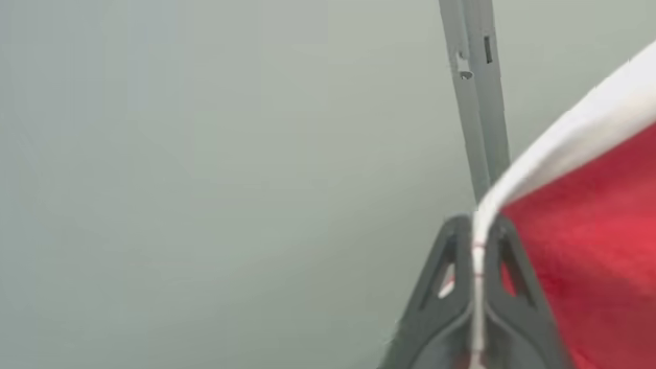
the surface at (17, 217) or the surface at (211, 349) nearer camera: the surface at (17, 217)
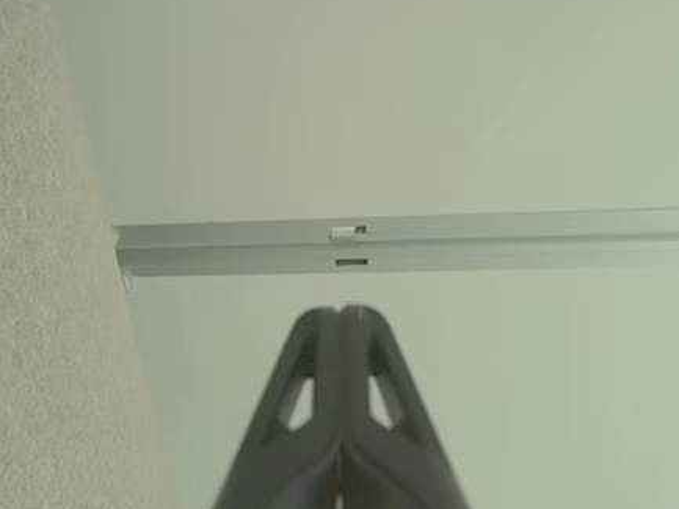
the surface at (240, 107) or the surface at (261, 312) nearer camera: the surface at (240, 107)
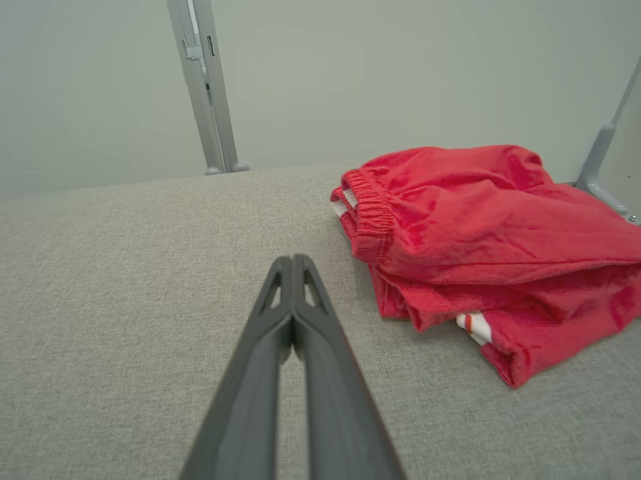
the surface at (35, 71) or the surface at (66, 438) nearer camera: the surface at (66, 438)
